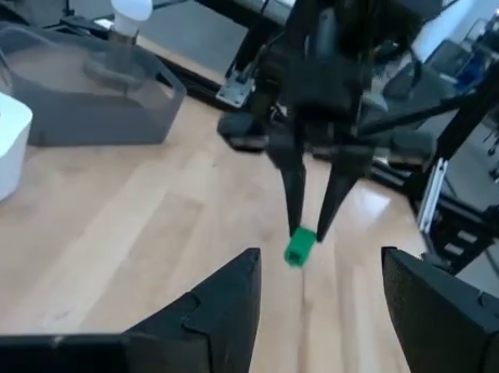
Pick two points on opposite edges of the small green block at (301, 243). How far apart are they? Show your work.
True span ≈ 3.2 cm
Endpoints: (291, 265), (308, 229)
Span in pixels = √((308 − 291)² + (265 − 229)²) = 40 px
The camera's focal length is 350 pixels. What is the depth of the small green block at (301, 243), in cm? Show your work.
Distance = focal length × true span ÷ span in pixels = 350 × 3.2 ÷ 40 = 28.0 cm
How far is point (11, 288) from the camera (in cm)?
26.7
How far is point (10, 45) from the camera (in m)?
0.426
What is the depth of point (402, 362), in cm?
38.2
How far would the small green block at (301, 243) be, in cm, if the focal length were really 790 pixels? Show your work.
Distance = focal length × true span ÷ span in pixels = 790 × 3.2 ÷ 40 = 63.2 cm
